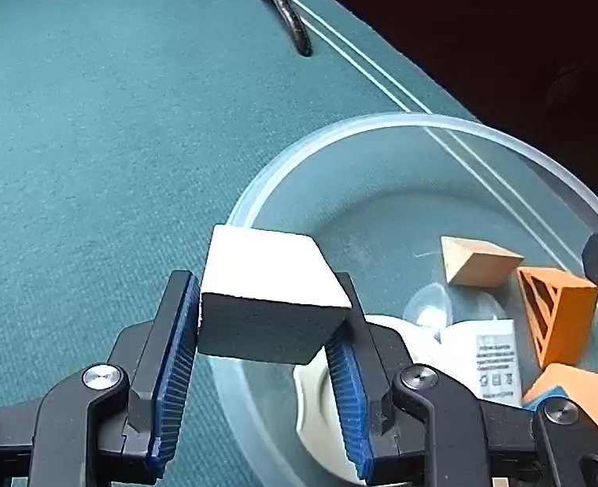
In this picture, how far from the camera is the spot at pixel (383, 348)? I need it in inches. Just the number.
3.8
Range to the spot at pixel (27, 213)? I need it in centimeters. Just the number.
20.7
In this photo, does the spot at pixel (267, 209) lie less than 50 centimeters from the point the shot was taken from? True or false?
True
